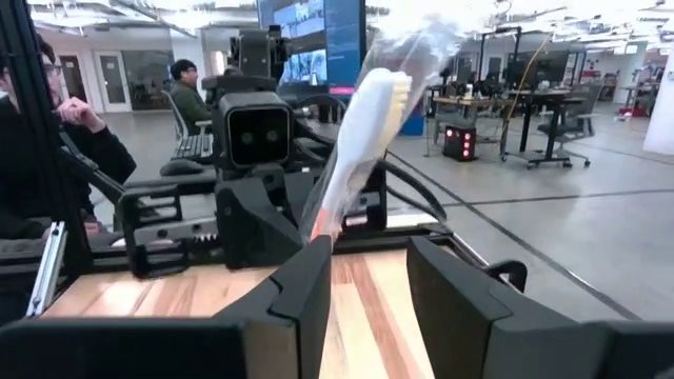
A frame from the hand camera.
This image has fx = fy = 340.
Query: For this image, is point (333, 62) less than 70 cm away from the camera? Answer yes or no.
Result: No
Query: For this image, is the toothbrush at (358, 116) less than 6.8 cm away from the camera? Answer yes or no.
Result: No
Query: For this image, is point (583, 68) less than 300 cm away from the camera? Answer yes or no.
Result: No
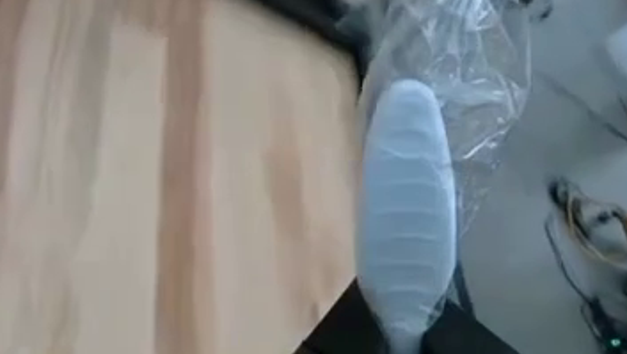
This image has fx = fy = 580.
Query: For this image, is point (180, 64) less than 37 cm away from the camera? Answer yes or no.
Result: No
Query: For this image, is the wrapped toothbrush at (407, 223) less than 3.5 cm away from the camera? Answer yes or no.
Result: No
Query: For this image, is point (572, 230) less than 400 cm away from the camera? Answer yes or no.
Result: Yes
